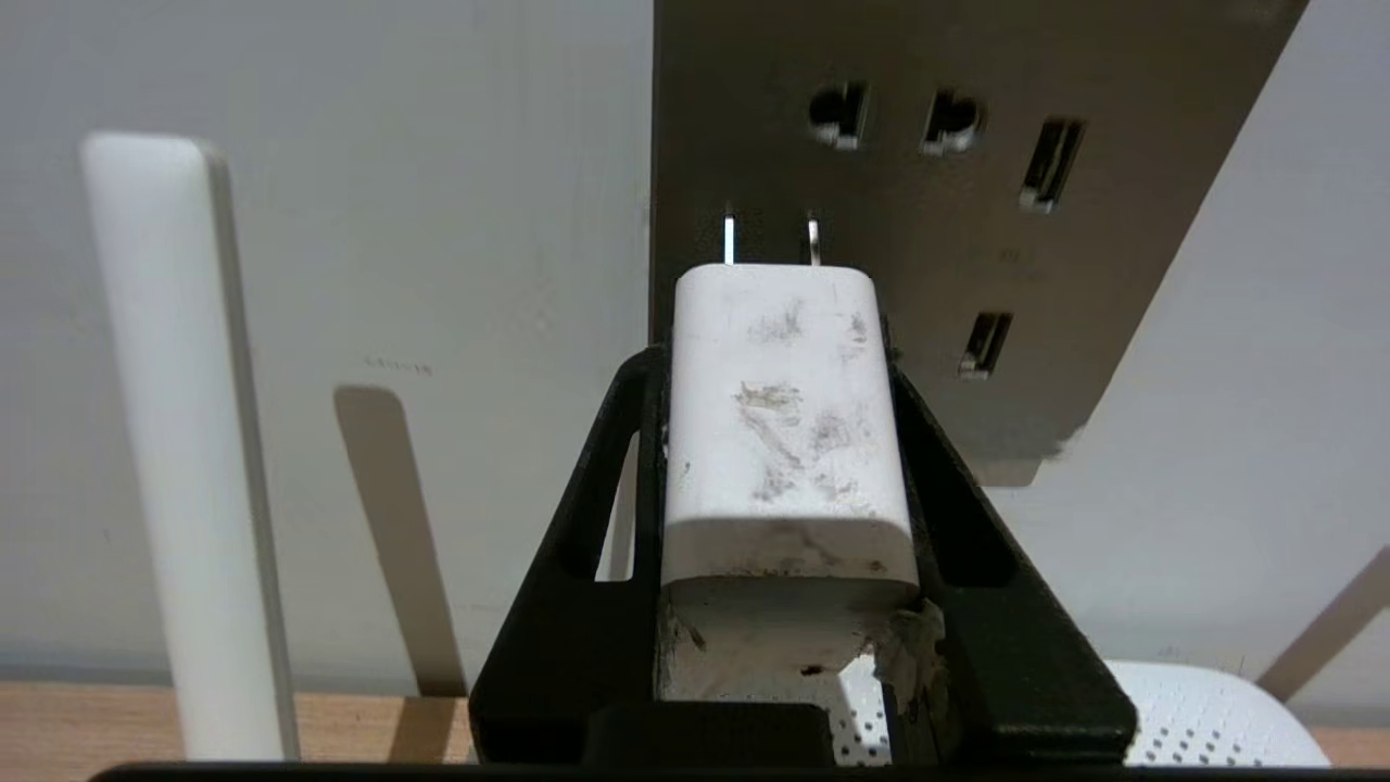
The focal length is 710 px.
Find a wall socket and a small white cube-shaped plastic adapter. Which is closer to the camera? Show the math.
Wall socket: pixel (1001, 175), depth ≈ 11.2 cm
Small white cube-shaped plastic adapter: pixel (788, 533), depth ≈ 8.4 cm
Depths: 8.4 < 11.2
Closer to the camera: small white cube-shaped plastic adapter
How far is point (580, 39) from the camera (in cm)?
11.0
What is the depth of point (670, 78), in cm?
10.4
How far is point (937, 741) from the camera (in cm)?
7.4
